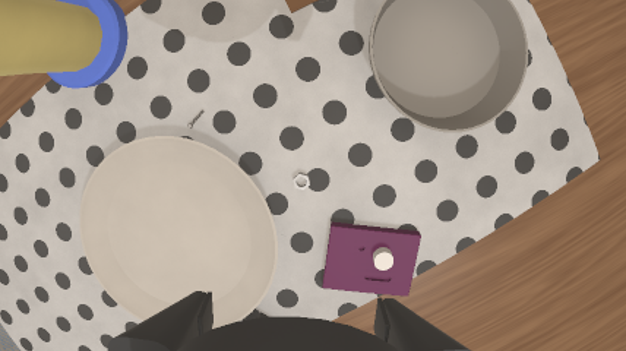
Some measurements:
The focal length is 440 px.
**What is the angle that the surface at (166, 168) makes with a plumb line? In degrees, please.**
88°

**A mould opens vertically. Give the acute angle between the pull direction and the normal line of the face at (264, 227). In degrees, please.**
28°

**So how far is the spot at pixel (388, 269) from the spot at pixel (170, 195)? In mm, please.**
205 mm

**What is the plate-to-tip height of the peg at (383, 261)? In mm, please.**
11 mm

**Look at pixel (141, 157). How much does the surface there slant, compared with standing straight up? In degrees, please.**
64°

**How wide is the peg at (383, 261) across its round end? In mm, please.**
17 mm

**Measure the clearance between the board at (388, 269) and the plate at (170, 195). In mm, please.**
42 mm

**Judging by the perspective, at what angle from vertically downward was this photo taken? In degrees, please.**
13°

